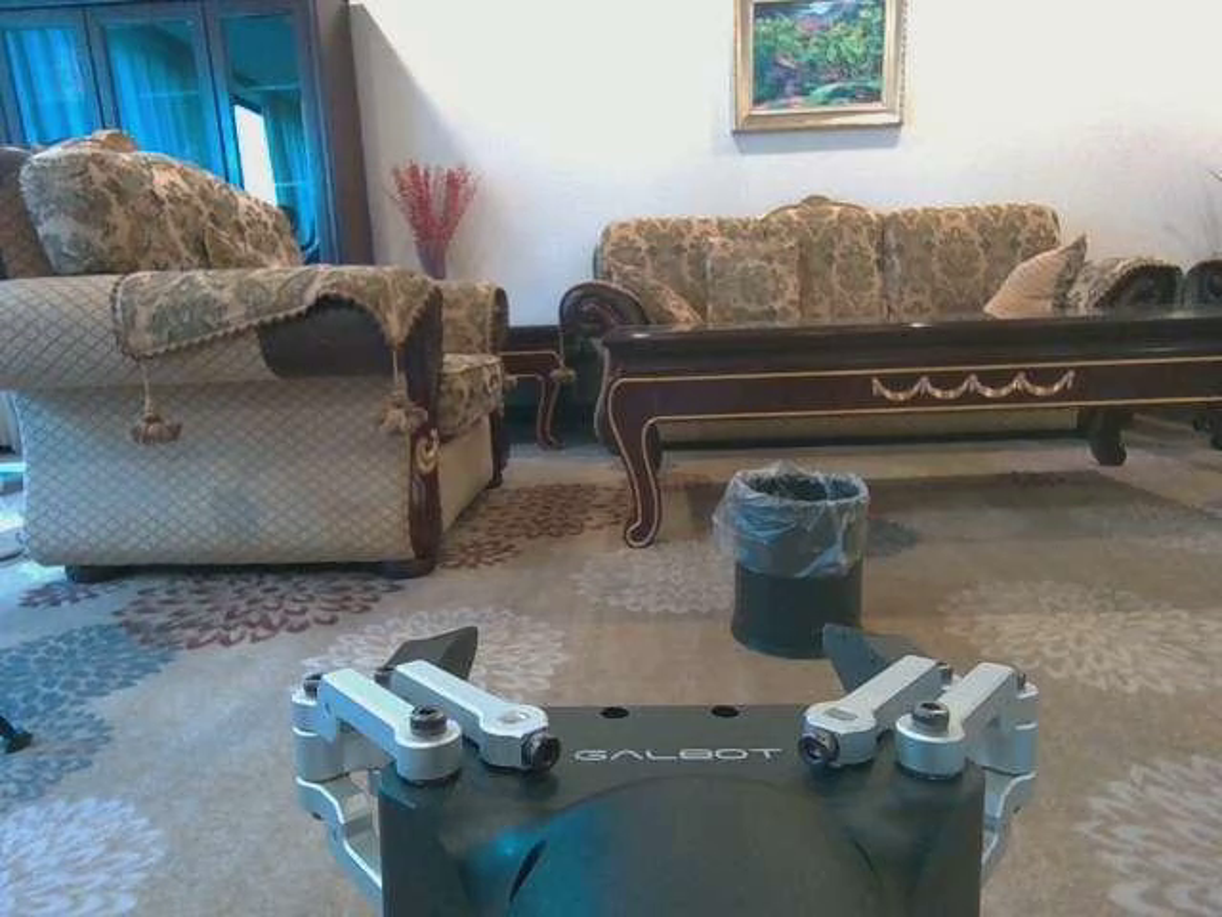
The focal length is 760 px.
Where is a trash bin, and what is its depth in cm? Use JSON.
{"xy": [787, 520], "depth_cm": 118.4}
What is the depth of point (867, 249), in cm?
336.7
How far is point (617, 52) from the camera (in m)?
3.50
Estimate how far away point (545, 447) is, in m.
3.13
